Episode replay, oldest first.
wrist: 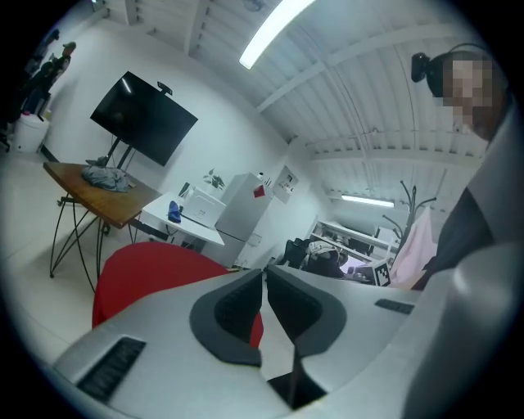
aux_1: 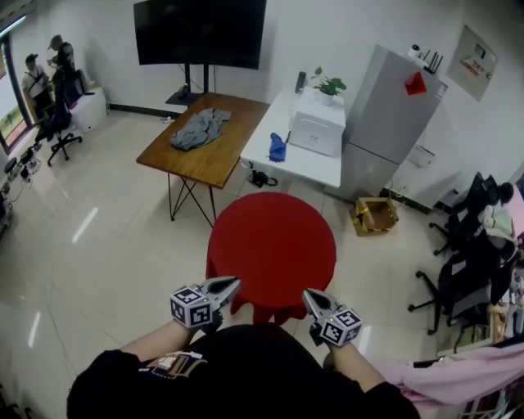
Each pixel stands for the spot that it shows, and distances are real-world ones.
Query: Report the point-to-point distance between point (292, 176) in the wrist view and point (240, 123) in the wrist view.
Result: about 1.32 m
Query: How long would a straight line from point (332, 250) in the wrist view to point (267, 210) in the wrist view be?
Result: about 1.22 m
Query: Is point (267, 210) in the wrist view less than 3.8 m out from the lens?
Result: yes
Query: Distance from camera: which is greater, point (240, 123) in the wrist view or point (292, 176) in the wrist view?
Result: point (292, 176) in the wrist view
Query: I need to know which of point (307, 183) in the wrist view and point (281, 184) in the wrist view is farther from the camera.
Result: point (307, 183) in the wrist view
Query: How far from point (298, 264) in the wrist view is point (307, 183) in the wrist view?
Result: about 1.70 m
